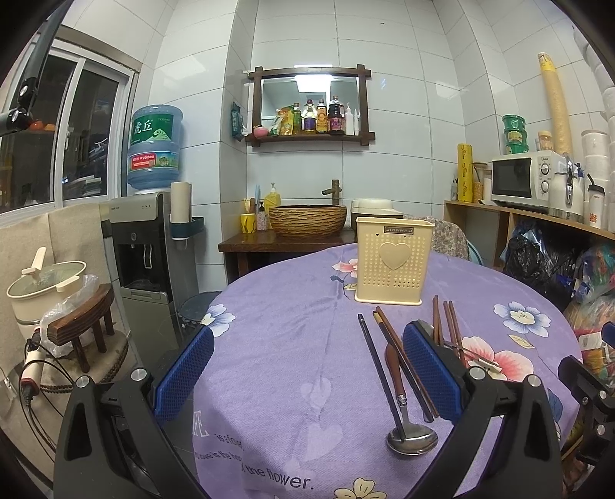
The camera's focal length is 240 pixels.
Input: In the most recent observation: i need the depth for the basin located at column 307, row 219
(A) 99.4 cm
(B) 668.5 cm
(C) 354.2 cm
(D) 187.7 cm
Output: A
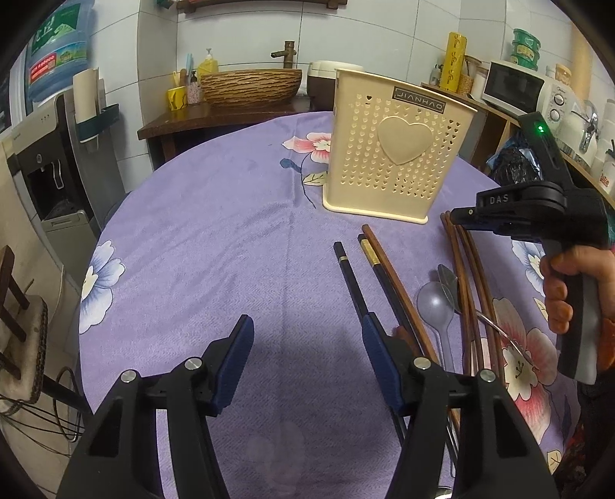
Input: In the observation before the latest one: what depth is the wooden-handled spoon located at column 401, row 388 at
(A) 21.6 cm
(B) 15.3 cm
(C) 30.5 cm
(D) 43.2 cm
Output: A
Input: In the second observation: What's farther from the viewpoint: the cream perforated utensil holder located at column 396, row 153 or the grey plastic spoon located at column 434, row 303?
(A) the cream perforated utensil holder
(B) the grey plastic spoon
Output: A
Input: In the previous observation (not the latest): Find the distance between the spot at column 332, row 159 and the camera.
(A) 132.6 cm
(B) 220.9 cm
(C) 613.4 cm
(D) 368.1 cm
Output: A
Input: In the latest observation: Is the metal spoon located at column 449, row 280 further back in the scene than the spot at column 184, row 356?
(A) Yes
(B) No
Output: A
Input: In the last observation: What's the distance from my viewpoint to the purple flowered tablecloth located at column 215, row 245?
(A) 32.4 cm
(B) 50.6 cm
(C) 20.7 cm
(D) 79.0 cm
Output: C
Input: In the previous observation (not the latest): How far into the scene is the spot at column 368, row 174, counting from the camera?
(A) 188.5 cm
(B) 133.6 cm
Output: B
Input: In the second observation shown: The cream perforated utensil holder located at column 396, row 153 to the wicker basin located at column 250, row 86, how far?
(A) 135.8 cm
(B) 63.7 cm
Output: B
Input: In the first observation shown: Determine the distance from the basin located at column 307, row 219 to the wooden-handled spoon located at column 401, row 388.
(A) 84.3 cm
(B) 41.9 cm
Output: A
